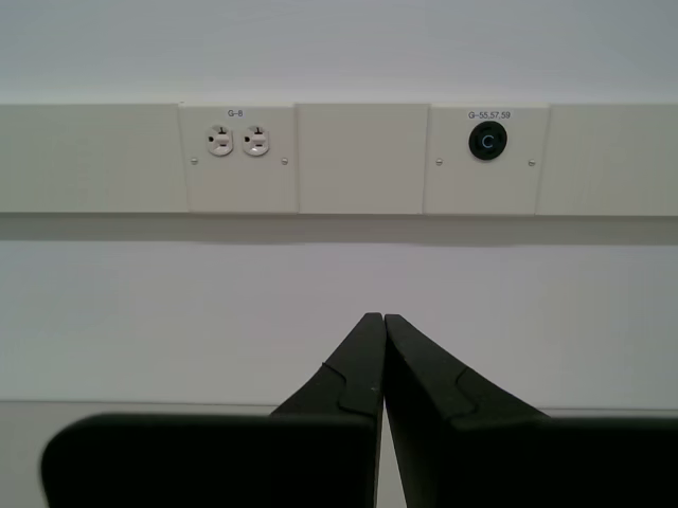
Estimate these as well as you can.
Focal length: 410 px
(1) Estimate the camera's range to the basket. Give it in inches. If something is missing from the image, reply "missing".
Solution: missing
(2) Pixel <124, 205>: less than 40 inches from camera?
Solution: yes
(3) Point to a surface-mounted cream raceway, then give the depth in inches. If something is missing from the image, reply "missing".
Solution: <95, 159>, 17.1 inches
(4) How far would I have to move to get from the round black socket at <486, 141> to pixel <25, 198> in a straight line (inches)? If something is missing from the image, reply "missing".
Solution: ~19.7 inches
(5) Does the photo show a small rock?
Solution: no
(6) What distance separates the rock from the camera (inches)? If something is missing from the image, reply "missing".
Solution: missing
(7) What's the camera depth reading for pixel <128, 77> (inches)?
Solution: 17.1 inches.
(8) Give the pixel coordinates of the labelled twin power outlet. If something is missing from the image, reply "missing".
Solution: <238, 141>
